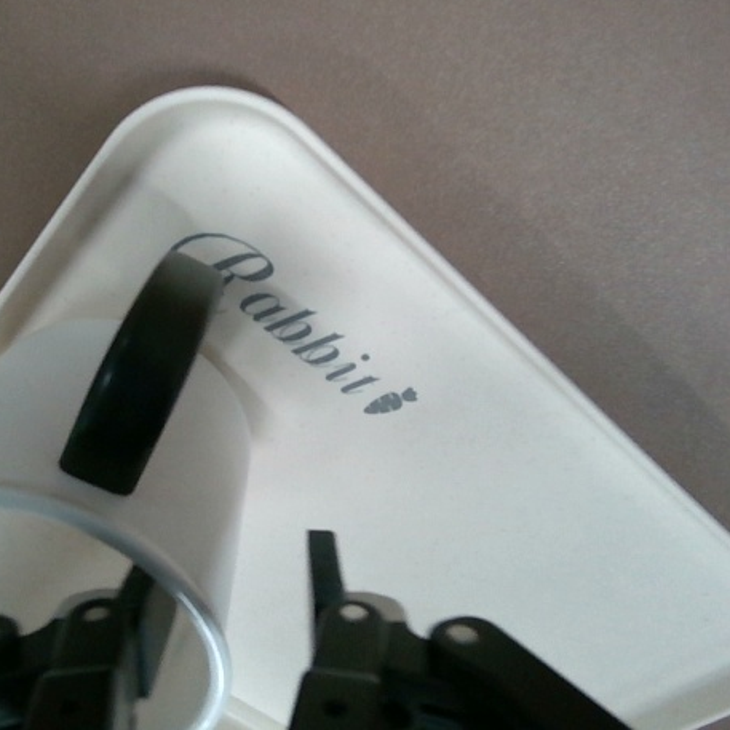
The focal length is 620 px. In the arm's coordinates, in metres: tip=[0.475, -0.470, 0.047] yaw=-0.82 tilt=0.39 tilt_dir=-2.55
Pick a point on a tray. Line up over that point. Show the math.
Tray: pixel (513, 491)
Going straight down, the gripper lands at: (239, 587)
Gap right in the image ≈ 0.086 m
Gap up in the image ≈ -0.008 m (measured parallel to the ground, though from here the point appears above the landing spot)
Image right, in the arm's axes = (cos(yaw), sin(yaw)) = (cos(-0.82), sin(-0.82)) = (0.682, -0.731)
Image up, in the arm's axes = (-sin(yaw), cos(yaw)) = (0.731, 0.682)
Move = gap right * image right + gap up * image up = 0.086 * (0.682, -0.731) + (-0.008) * (0.731, 0.682) = (0.053, -0.068) m
New position = tip + move = (0.475, -0.470) + (0.053, -0.068) = (0.528, -0.538) m
Length of the move = sqrt(0.053^2 + (-0.068)^2) = 0.086 m
Lined up before moving (within 0.02 m)? 0.086 >= 0.02, so no
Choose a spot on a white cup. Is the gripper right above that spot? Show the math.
White cup: pixel (50, 427)
Going straight down, the gripper lands at: (239, 587)
Gap right in the image ≈ -0.034 m
Gap up in the image ≈ 0.060 m
Image right, in the arm's axes = (cos(yaw), sin(yaw)) = (cos(-0.82), sin(-0.82)) = (0.682, -0.731)
Image up, in the arm's axes = (-sin(yaw), cos(yaw)) = (0.731, 0.682)
Move = gap right * image right + gap up * image up = -0.034 * (0.682, -0.731) + 0.060 * (0.731, 0.682) = (0.021, 0.066) m
New position = tip + move = (0.475, -0.470) + (0.021, 0.066) = (0.496, -0.404) m
Length of the move = sqrt(0.021^2 + 0.066^2) = 0.069 m
Lined up (within 0.02 m)? 0.069 >= 0.02, so no
